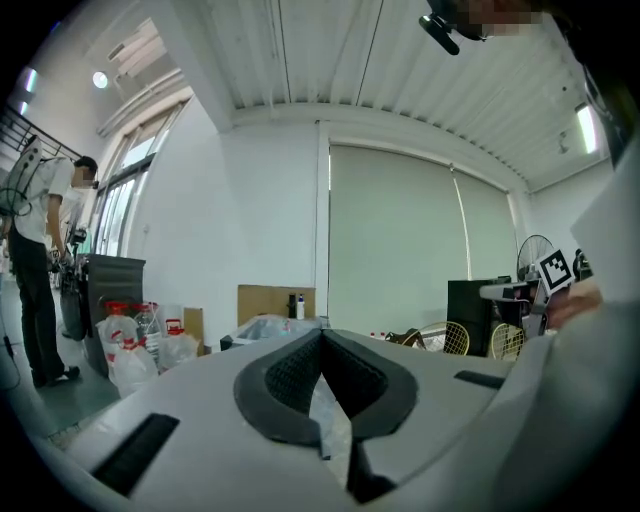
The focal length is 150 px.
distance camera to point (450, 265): 52.7 inches
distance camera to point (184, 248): 43.7 inches
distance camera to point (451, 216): 54.5 inches
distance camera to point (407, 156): 56.0 inches
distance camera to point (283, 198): 46.4 inches
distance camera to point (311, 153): 48.2 inches
